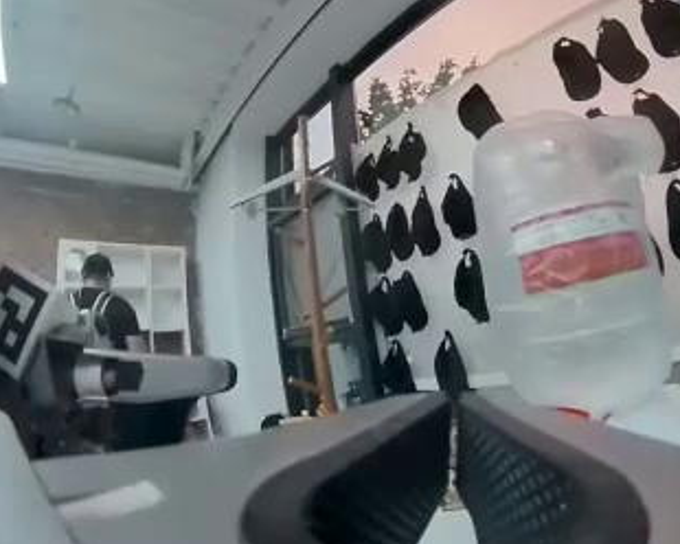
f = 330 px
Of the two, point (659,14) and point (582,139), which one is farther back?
point (659,14)

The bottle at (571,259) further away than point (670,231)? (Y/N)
N

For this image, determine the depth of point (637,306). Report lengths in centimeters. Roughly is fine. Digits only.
31

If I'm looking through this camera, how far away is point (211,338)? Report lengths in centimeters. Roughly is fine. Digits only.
288

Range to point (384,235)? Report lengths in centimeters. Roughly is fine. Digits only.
158

